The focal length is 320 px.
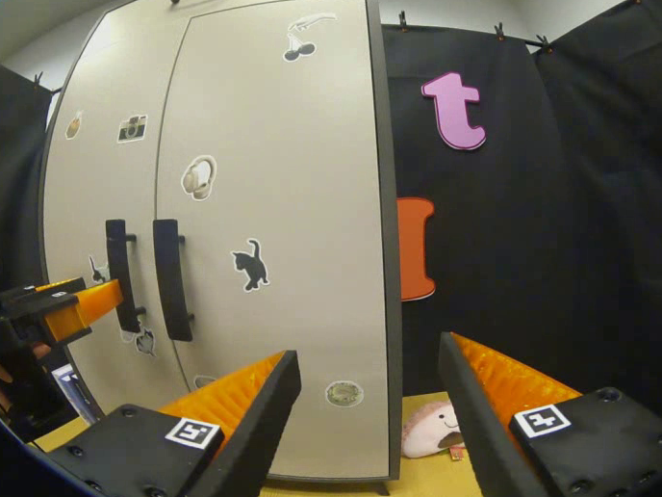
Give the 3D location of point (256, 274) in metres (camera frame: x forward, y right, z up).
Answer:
(0.312, -0.078, -0.032)

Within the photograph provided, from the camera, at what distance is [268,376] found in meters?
0.124

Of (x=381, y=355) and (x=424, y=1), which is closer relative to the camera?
(x=381, y=355)

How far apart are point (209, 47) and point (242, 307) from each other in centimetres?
36.3

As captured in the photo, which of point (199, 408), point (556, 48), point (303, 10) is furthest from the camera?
point (556, 48)

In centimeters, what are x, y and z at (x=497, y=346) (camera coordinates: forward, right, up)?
(70.5, 43.9, -31.3)

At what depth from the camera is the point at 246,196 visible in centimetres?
30.3

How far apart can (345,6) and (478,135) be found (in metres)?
0.560

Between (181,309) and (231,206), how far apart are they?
0.134 meters

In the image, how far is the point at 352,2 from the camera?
0.272m

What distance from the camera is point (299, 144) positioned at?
0.967ft

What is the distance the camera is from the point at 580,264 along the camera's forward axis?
634 mm

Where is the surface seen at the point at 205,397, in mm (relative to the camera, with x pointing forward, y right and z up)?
(101, -50, -67)

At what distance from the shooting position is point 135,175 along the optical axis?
0.310m

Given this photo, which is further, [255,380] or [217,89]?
[217,89]

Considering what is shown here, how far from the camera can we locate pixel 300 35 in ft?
0.921

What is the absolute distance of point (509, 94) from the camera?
657mm

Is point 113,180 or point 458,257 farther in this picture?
point 458,257

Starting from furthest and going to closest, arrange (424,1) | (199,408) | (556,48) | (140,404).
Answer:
1. (424,1)
2. (556,48)
3. (140,404)
4. (199,408)

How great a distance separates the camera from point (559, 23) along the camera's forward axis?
74.1 centimetres

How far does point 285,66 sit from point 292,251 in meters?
0.234

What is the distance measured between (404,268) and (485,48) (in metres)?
0.805

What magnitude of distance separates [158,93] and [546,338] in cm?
103.9
